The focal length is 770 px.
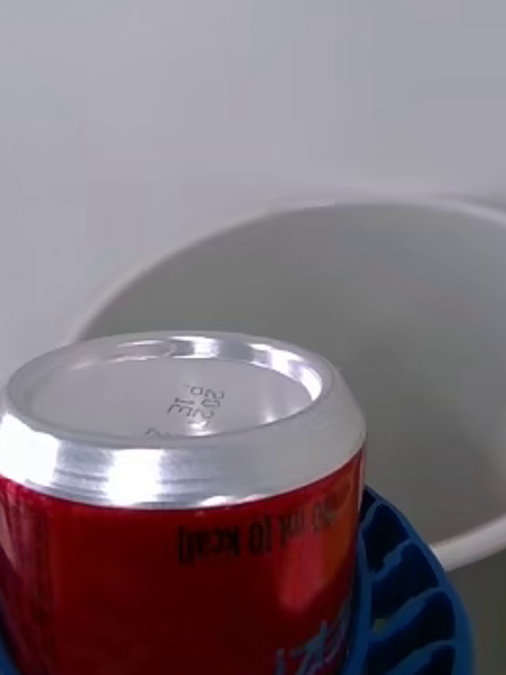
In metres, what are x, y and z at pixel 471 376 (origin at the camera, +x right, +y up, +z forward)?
(0.100, -0.017, 0.368)

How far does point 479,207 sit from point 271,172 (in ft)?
0.339

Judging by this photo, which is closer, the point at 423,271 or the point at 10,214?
the point at 423,271

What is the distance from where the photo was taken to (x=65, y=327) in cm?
52.4

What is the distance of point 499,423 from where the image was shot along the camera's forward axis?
36.7cm

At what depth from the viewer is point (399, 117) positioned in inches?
13.26

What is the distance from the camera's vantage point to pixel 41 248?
489mm

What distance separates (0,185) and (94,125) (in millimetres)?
98

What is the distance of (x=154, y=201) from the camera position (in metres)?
0.424

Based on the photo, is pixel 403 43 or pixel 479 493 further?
pixel 479 493

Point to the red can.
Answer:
(174,559)

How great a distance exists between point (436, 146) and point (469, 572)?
0.191 meters

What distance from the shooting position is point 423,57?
31.7 centimetres

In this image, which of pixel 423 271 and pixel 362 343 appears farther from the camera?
pixel 362 343

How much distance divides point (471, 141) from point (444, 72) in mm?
32

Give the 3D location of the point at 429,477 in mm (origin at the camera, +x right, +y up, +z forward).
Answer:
(89, -70, 412)

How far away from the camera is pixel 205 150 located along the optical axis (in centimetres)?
39.0

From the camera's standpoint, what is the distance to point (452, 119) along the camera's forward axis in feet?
1.077
